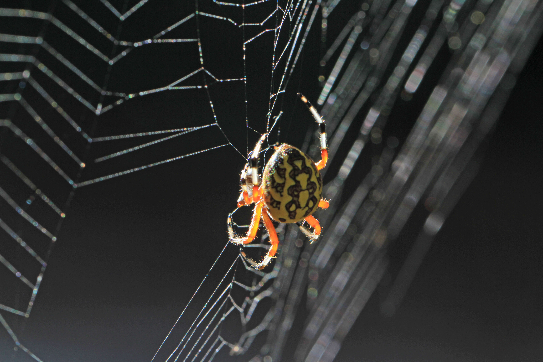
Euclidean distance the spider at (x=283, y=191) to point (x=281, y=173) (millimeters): 3
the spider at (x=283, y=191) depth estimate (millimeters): 74
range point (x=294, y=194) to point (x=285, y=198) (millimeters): 2
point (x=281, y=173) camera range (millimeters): 74
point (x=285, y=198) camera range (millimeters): 74
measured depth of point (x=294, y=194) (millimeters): 75
